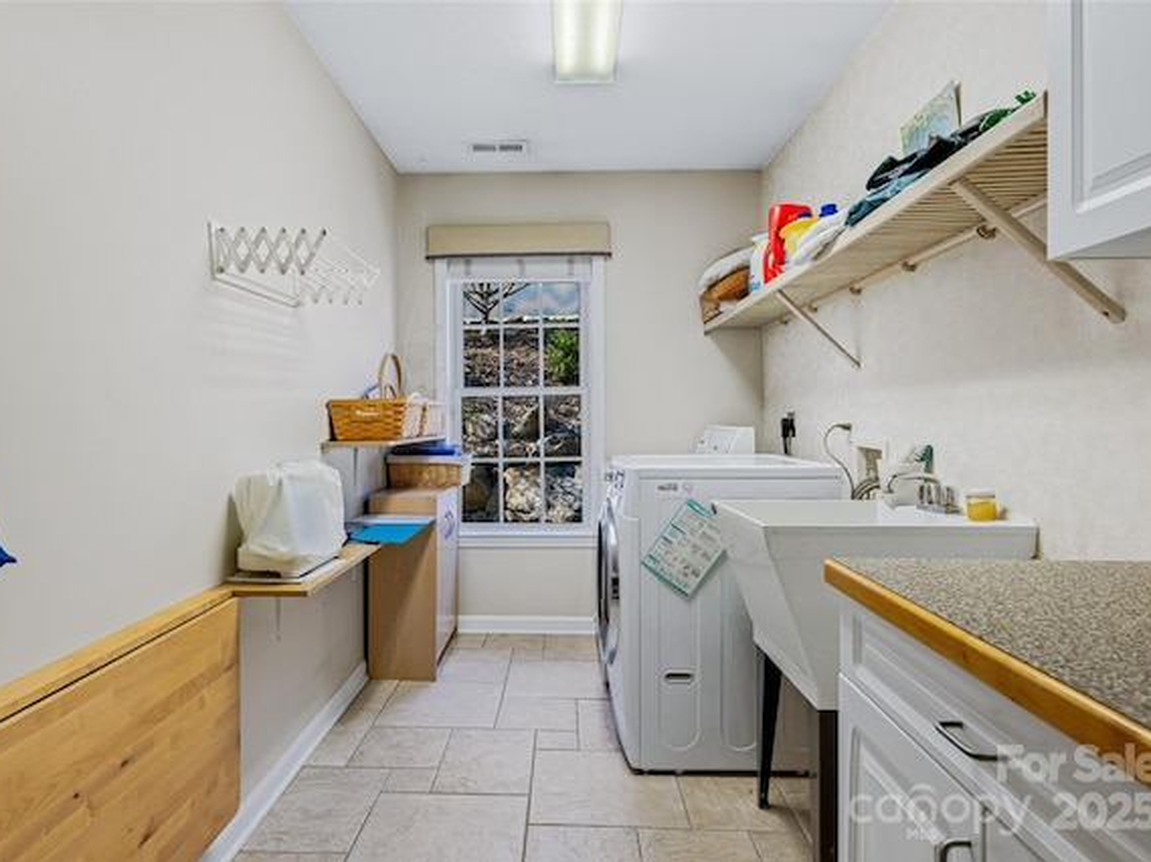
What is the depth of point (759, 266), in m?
2.885
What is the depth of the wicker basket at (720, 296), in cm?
321.3
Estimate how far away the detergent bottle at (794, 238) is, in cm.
245.9
